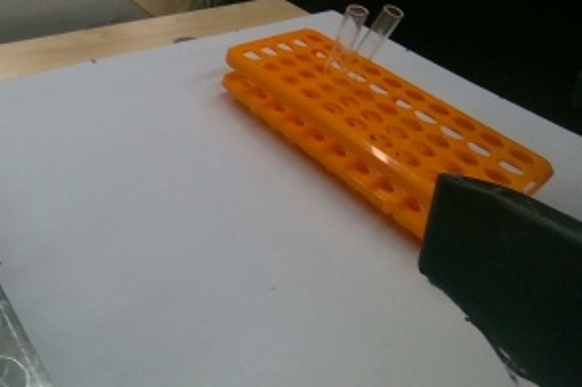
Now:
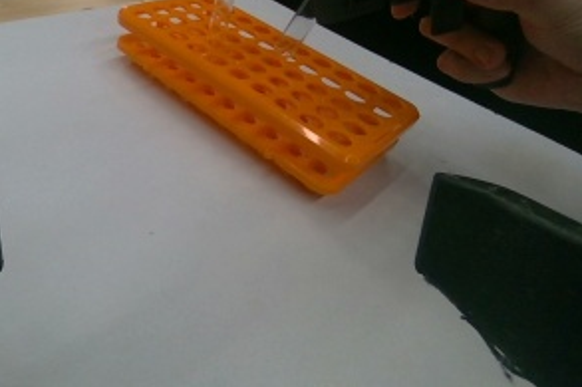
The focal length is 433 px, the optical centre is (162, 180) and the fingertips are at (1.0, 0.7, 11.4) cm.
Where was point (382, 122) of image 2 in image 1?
[513, 179]
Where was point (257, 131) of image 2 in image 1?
[372, 182]
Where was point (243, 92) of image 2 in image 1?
[356, 139]
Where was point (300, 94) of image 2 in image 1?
[420, 145]
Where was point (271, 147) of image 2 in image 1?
[388, 200]
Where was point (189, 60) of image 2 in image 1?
[299, 103]
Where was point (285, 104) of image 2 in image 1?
[403, 155]
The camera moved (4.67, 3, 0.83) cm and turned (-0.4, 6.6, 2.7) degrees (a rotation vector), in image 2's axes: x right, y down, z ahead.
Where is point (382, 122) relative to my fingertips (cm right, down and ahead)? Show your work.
In image 1: (513, 179)
Lens distortion: small
With the camera's turn undone = (513, 179) rotated by (0.4, -6.6, -2.7) degrees = (437, 162)
Parallax in x = 437 - 382 = 55 px
Pixels from centre = 437 - 162 = 275 px
Depth = (focal length · move right - pixels from centre · move ahead) / parallax = (433 · 4.67 - 275 · 0.83) / 55 = (2022.11 - 228.25) / 55 = 1793.86 / 55 = 32.6 cm
Right of the camera = (x - centre x) · depth / focal length = (382 - 162) · 32.6 / 433 = 16.6 cm
Down from the camera = (y - centre y) · depth / focal length = (122 - 180) · 32.6 / 433 = -4.4 cm
From the fingertips = (right, down, depth) - fingertips = (16.6, -4.4, 32.6) - (1.0, 0.7, 11.4) = (15.6, -5.1, 21.2) cm
Between the fingers? no
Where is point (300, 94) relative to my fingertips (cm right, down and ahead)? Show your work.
In image 1: (420, 145)
Lens distortion: small
With the camera's turn undone = (420, 145) rotated by (0.4, -6.6, -2.7) degrees = (355, 134)
Parallax in x = 355 - 300 = 55 px
Pixels from centre = 355 - 162 = 193 px
Depth = (focal length · move right - pixels from centre · move ahead) / parallax = (433 · 4.67 - 193 · 0.83) / 55 = (2022.11 - 160.19) / 55 = 1861.92 / 55 = 33.9 cm
Right of the camera = (x - centre x) · depth / focal length = (300 - 162) · 33.9 / 433 = 10.8 cm
Down from the camera = (y - centre y) · depth / focal length = (94 - 180) · 33.9 / 433 = -6.7 cm
From the fingertips = (right, down, depth) - fingertips = (10.8, -6.7, 33.9) - (1.0, 0.7, 11.4) = (9.8, -7.4, 22.5) cm
Between the fingers? no
